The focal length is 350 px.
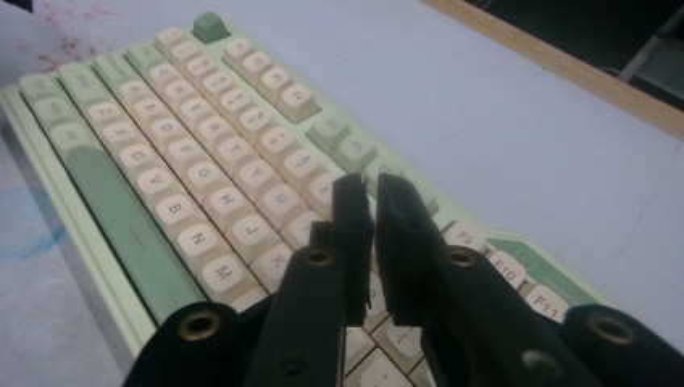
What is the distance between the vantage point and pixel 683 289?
192 mm

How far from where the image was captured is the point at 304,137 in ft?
0.604

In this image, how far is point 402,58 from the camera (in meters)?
0.300

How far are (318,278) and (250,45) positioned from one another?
0.188 meters

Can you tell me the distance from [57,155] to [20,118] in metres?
0.036

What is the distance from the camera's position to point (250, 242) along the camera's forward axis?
5.61 inches

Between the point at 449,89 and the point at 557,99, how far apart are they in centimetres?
9.5

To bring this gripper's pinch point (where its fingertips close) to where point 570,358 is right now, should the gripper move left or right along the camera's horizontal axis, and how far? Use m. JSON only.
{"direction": "right", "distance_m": 0.023}

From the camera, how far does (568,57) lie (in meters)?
0.374

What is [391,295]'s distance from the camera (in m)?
0.081

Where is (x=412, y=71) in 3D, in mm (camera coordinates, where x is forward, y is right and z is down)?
(290, 59, -101)

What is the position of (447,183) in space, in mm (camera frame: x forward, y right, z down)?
(218, 66, -6)

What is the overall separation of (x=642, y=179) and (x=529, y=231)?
0.372ft

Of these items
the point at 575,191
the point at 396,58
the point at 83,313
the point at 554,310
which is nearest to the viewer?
the point at 554,310

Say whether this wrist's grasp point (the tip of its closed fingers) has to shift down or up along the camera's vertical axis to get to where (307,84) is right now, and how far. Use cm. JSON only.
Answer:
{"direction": "up", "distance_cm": 7.0}

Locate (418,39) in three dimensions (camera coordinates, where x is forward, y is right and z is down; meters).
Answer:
(0.324, 0.072, -0.143)

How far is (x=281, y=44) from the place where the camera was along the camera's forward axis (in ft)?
0.953

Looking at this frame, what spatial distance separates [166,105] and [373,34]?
203 millimetres

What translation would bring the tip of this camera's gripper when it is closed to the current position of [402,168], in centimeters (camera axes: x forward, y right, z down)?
(5.3, 2.0, -1.8)

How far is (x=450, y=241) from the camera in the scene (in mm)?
146

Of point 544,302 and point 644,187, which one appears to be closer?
point 544,302

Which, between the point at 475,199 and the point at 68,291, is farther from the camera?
the point at 475,199

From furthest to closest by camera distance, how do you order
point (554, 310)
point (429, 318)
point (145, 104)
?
point (145, 104)
point (554, 310)
point (429, 318)

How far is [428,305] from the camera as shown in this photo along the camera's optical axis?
0.075 meters

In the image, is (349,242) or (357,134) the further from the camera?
(357,134)

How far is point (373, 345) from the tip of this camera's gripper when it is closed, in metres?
0.050

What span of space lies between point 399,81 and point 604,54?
4.607 feet
